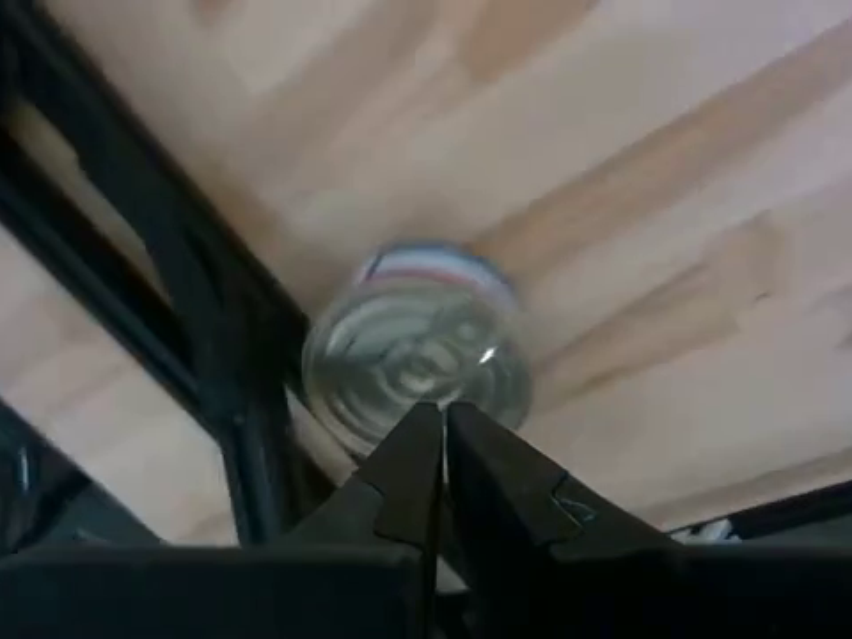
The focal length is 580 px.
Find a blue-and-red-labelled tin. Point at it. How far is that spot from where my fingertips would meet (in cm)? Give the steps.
Where the fingertips would meet: at (445, 426), depth ≈ 11.0 cm
Blue-and-red-labelled tin: at (412, 339), depth ≈ 20.9 cm
Ahead = object depth − fingertip depth = 20.9 − 11.0 = 9.9 cm
Right of the fingertips ≈ -0.3 cm
Down from the fingertips ≈ -1.4 cm
Total distance = √(ahead² + right² + down²) = √(9.9² + (-0.3)² + (-1.4)²) = 10.0 cm
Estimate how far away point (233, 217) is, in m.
0.246
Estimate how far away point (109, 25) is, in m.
0.214
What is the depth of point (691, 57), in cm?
18.6
